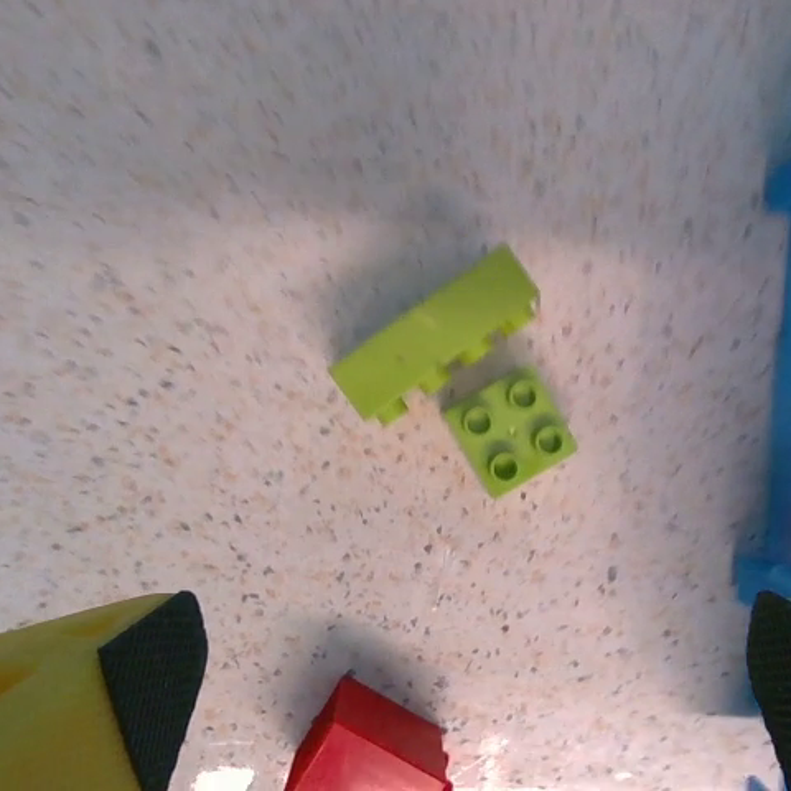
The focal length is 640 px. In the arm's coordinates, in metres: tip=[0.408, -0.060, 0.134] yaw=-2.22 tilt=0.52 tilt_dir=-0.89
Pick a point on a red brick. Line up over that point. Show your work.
Red brick: at (369, 750)
Going straight down, the gripper lands at: (431, 506)
Gap right in the picture ≈ -0.019 m
Gap up in the picture ≈ -0.066 m
Picture right, in the arm's axes = (cos(yaw), sin(yaw)) = (cos(-2.22), sin(-2.22)) = (-0.605, -0.797)
Picture up, in the arm's axes = (-sin(yaw), cos(yaw)) = (0.797, -0.605)
Move = gap right × picture right + gap up × picture up = -0.019 × (-0.605, -0.797) + (-0.066) × (0.797, -0.605) = (-0.041, 0.055) m
New position = tip + move = (0.408, -0.060) + (-0.041, 0.055) = (0.367, -0.005) m
Length of the move = √((-0.041)² + 0.055²) = 0.069 m
Lined up already (within 0.02 m)? 0.069 ≥ 0.02, so no
